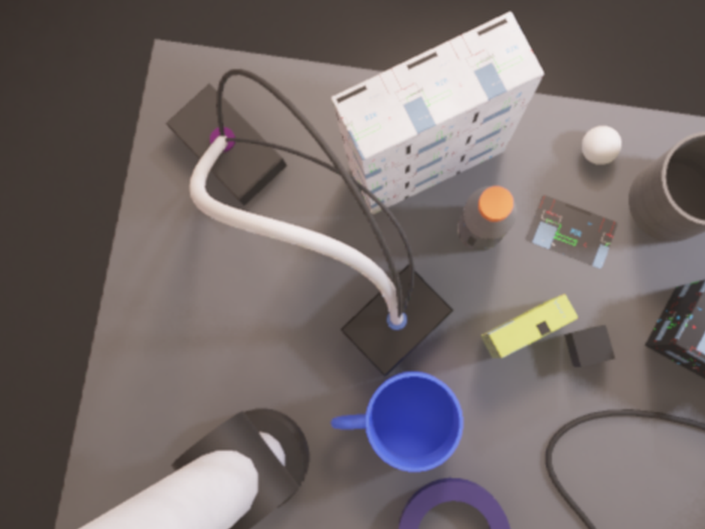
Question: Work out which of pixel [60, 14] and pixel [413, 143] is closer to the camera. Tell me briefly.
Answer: Going with pixel [413, 143].

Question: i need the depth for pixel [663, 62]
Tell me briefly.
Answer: Somewhere near 151.3 cm.

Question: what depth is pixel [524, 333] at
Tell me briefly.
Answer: About 69.0 cm from the camera.

